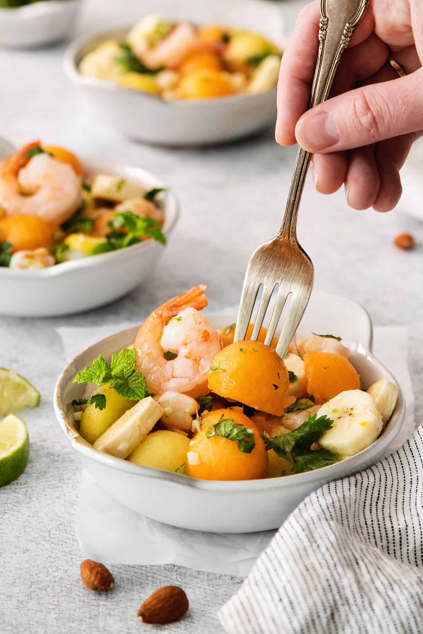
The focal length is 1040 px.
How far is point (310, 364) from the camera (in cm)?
42.2
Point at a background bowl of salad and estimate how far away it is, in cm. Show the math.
Pixel: (182, 77)
Endpoints: (74, 83), (278, 72)
Apparent size = √((278 - 74)² + (83 - 72)²) = 204 px
Actual size ≈ 14.7 cm
Distance from the camera = focal length × actual size / apparent size = 1040 × 14.7 / 204 = 74.9 cm
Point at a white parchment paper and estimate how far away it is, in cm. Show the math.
Pixel: (184, 544)
Endpoints: (83, 549), (408, 375)
Apparent size = √((408 - 83)² + (549 - 375)²) = 369 px
Actual size ≈ 13.9 cm
Distance from the camera = focal length × actual size / apparent size = 1040 × 13.9 / 369 = 39.2 cm
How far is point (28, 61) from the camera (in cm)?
95.1
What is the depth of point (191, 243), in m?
0.64
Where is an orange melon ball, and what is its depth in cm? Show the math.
Pixel: (226, 451)
Endpoints: (189, 445), (268, 459)
Apparent size = √((268 - 189)² + (459 - 445)²) = 80 px
Actual size ≈ 2.9 cm
Distance from the camera = focal length × actual size / apparent size = 1040 × 2.9 / 80 = 37.7 cm
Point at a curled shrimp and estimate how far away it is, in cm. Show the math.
Pixel: (179, 344)
Endpoints: (169, 390), (188, 290)
Apparent size = √((188 - 169)² + (390 - 290)²) = 102 px
Actual size ≈ 4.0 cm
Distance from the camera = focal length × actual size / apparent size = 1040 × 4.0 / 102 = 40.8 cm
